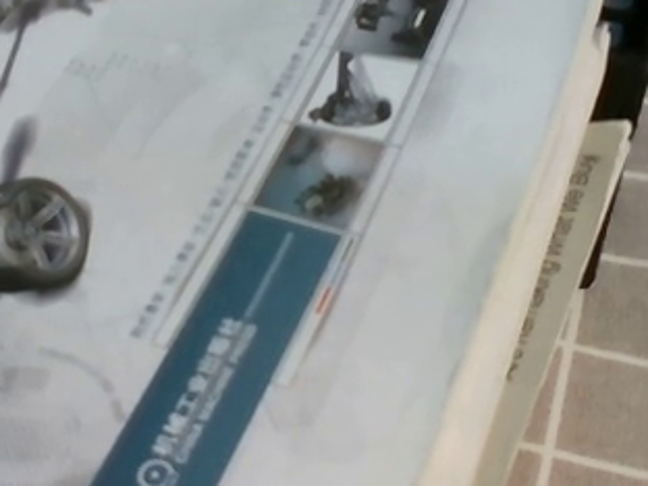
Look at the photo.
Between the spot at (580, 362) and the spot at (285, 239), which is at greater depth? The spot at (580, 362).
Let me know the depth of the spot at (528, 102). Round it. 28 cm.
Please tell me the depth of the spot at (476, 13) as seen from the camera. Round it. 29 cm.
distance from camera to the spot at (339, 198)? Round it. 26 cm.
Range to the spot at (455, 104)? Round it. 28 cm.
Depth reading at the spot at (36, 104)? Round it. 28 cm.
